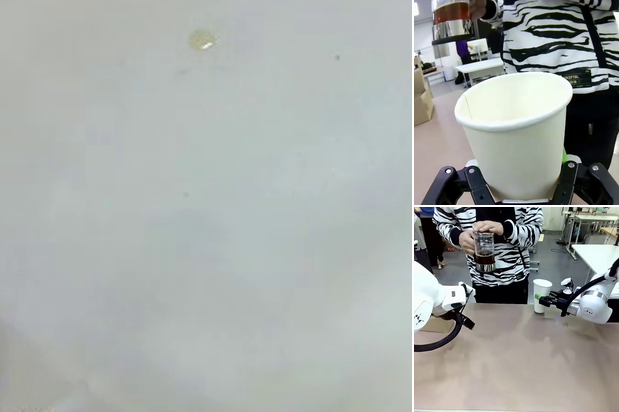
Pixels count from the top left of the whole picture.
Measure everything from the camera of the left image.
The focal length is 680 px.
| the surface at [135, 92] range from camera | 24.8 centimeters |
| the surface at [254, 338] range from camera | 23.2 centimeters |
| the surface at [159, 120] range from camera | 24.6 centimeters |
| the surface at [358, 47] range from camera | 23.9 centimeters |
